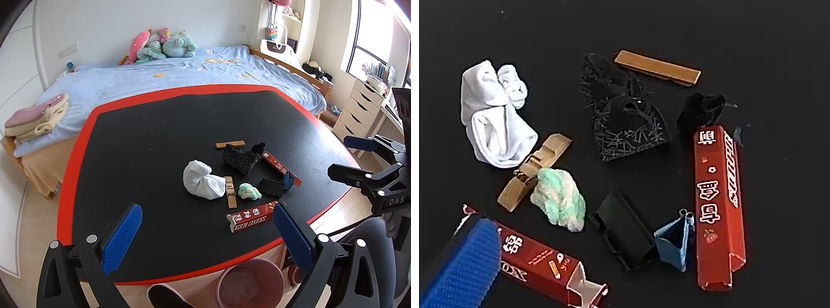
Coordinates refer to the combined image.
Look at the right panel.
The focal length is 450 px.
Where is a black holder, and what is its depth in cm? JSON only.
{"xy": [624, 229], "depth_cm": 22.0}
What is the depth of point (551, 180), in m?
0.232
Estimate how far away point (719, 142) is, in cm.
24.9
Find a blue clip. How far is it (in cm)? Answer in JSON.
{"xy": [675, 244], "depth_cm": 20.6}
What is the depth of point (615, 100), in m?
0.250
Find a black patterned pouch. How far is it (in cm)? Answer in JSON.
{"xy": [624, 116], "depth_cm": 24.1}
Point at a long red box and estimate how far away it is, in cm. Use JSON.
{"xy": [719, 199], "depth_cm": 22.5}
